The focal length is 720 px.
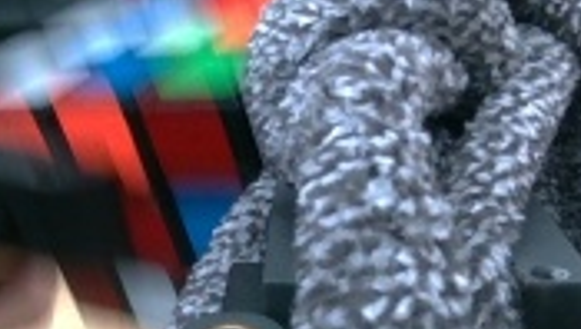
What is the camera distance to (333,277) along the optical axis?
70mm

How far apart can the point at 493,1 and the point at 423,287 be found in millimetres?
41

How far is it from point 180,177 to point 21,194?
0.106 feet

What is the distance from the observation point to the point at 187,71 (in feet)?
0.46

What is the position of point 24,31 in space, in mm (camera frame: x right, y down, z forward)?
(-67, -34, 189)

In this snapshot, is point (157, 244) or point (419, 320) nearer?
point (419, 320)

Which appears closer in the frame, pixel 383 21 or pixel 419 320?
pixel 419 320

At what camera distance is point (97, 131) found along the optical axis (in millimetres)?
146

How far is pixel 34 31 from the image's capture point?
7.40 inches

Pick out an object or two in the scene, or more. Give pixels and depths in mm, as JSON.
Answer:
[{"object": "cloth", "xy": [433, 217], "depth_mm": 72}, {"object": "cube", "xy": [157, 98], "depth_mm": 140}]

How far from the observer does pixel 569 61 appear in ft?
0.32

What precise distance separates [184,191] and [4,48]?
0.251 feet

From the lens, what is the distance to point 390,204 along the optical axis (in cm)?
7.2

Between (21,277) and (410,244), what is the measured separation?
16.8 centimetres

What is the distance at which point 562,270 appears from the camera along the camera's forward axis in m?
0.08

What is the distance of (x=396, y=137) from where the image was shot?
77mm

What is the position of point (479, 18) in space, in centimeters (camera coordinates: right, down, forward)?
(2.4, -1.8, 8.9)
